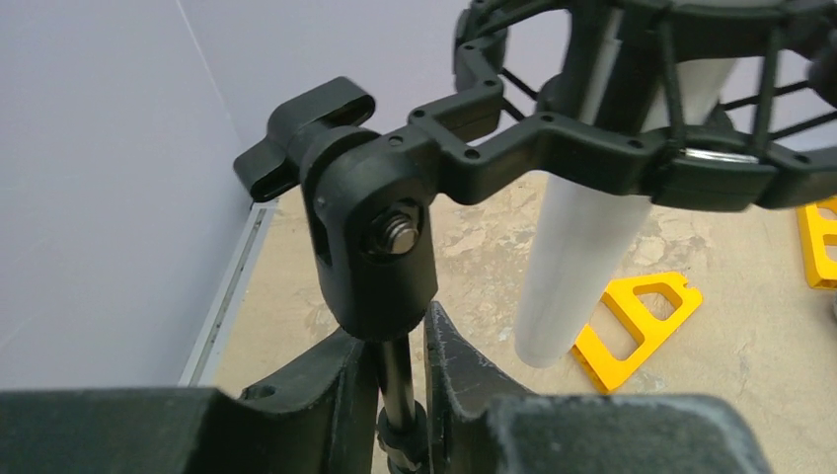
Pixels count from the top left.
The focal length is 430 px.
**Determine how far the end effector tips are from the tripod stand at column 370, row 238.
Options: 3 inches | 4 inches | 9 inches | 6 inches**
3 inches

